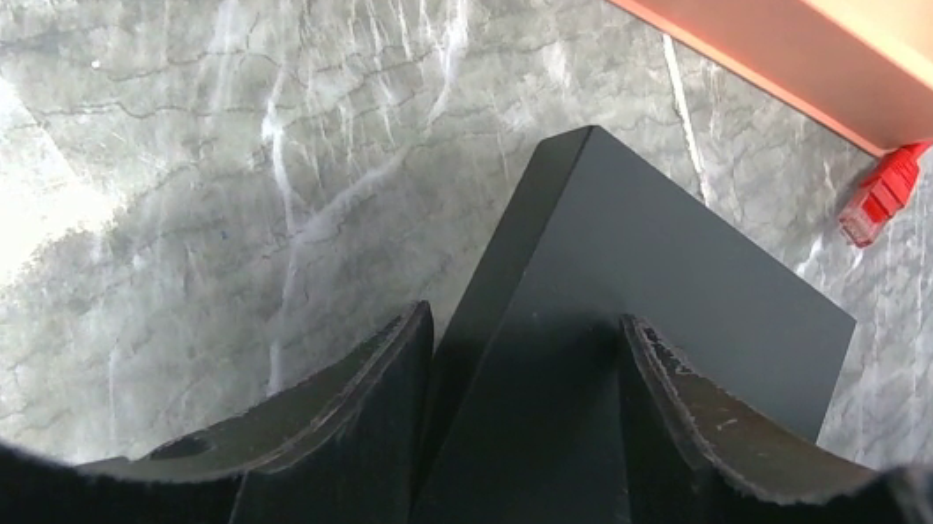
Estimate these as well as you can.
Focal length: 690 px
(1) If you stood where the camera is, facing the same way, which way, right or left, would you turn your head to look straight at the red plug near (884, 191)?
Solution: right
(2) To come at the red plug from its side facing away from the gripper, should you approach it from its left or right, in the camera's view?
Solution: right
